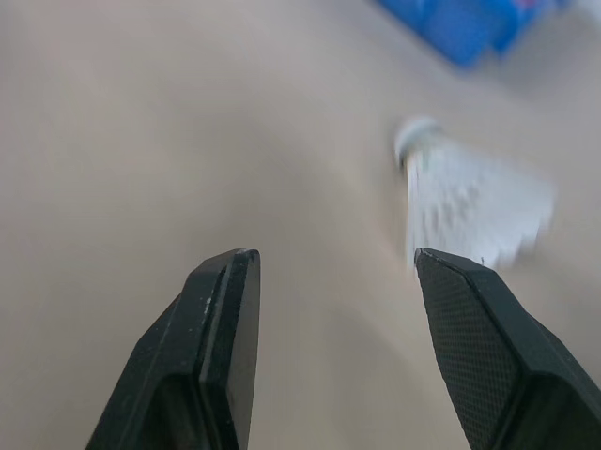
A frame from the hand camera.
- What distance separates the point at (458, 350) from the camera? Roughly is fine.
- 0.08 metres
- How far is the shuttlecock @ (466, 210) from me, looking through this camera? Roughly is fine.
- 0.18 metres
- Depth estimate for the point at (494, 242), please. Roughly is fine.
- 0.18 metres
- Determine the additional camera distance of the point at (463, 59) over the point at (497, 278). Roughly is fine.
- 0.20 metres
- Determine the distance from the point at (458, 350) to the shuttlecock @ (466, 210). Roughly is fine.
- 0.12 metres
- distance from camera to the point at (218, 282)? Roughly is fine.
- 0.07 metres
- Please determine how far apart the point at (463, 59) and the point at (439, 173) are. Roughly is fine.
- 0.13 metres
